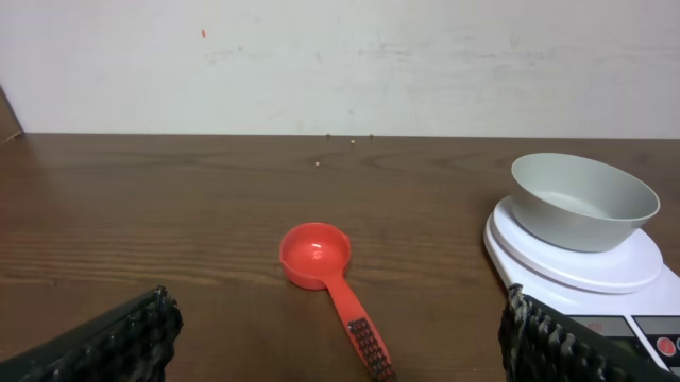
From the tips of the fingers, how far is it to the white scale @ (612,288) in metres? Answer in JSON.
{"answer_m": 0.290}
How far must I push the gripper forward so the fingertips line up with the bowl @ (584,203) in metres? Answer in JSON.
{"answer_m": 0.247}
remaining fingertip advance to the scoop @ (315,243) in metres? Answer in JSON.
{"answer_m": 0.215}
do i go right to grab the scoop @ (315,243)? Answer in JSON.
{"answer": false}
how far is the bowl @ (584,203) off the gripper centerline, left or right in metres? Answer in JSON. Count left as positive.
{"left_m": -0.255}
